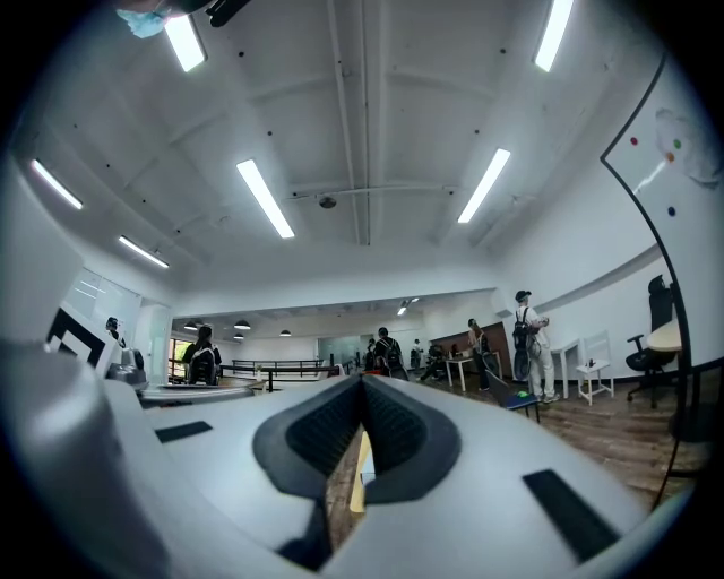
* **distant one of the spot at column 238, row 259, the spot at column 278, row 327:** The spot at column 278, row 327
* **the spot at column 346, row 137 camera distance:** 165 centimetres
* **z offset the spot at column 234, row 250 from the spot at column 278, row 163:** 181 centimetres
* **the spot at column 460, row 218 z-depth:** 230 centimetres
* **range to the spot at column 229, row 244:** 356 centimetres
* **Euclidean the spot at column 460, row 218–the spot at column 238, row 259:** 493 centimetres
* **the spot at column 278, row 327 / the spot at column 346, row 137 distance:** 624 centimetres
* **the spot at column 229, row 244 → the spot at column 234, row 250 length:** 27 centimetres
